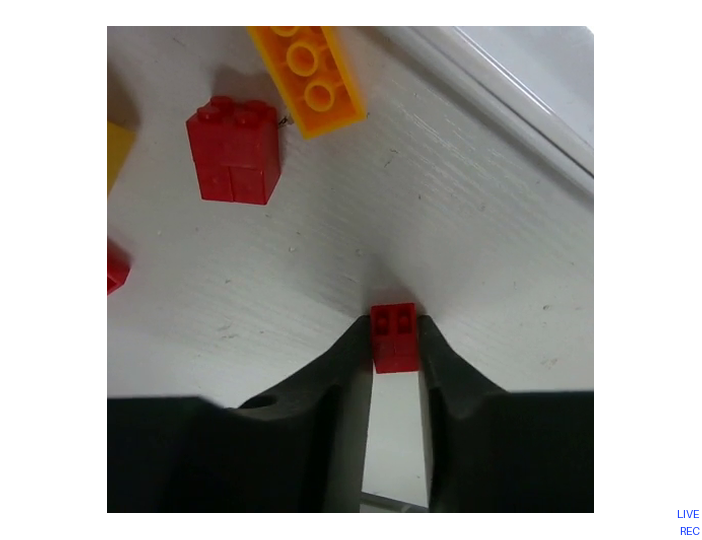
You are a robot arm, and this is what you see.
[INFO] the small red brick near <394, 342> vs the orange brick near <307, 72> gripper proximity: The small red brick.
